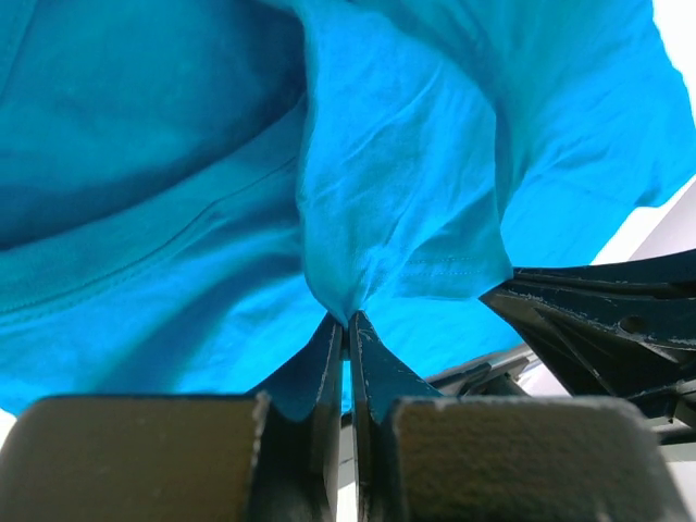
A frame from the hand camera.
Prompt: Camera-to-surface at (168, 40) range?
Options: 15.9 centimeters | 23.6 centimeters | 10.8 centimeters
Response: 10.8 centimeters

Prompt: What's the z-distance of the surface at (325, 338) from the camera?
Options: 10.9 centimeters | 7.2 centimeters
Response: 10.9 centimeters

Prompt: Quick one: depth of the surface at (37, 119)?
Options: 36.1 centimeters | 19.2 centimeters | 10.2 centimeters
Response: 10.2 centimeters

